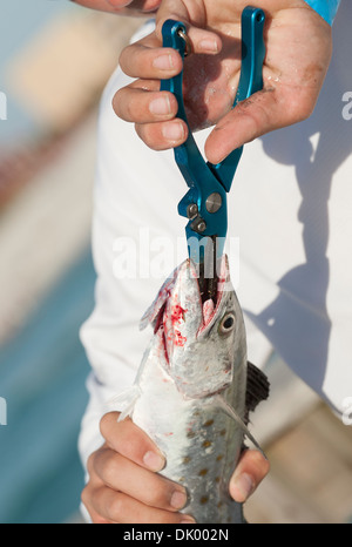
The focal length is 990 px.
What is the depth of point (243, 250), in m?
0.775
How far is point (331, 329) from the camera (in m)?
0.743
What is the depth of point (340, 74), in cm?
66.6
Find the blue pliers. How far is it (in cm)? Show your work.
Pixel: (196, 166)
Edge pixels: (205, 297), (248, 6)
Span in pixels = √((248 - 205)² + (297 - 6)²) = 294 px
Actual span ≈ 16.8 cm
Depth = focal length × actual span / span in pixels = 990 × 16.8 / 294 = 56.6 cm
